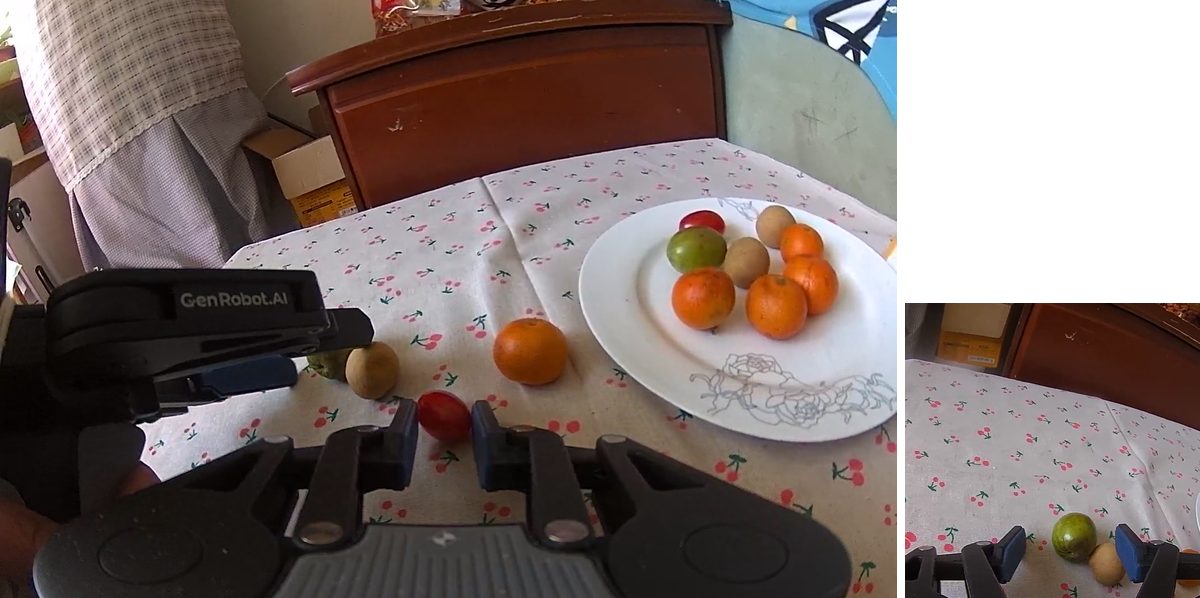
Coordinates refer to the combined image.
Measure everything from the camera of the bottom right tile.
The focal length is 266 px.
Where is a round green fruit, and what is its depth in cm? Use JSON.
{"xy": [1074, 536], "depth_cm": 15.6}
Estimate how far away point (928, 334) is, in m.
0.384
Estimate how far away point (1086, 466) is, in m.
0.251
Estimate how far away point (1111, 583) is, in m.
0.156
